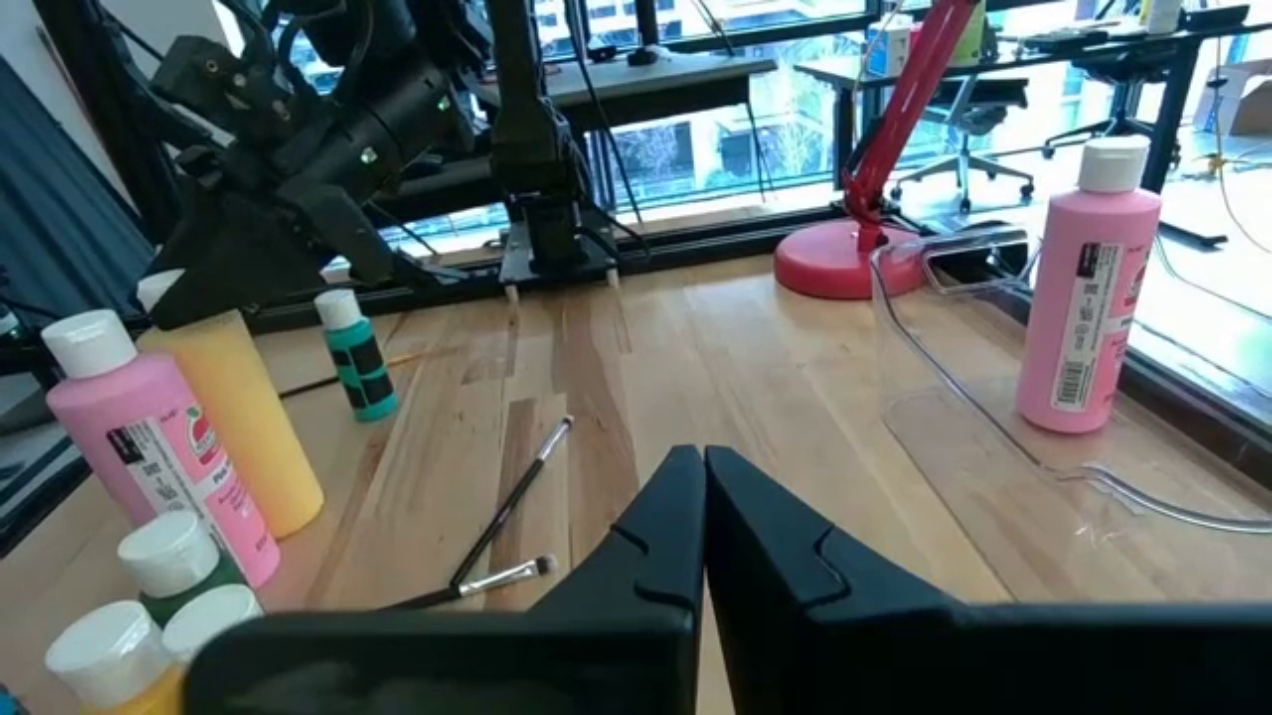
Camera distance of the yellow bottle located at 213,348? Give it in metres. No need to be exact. 0.33 metres
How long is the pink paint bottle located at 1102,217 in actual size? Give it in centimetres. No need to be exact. 17 centimetres
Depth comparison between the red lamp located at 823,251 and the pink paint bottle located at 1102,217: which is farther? the red lamp
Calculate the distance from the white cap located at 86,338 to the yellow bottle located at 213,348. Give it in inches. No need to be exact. 2 inches
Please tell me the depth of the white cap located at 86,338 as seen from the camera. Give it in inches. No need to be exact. 11 inches
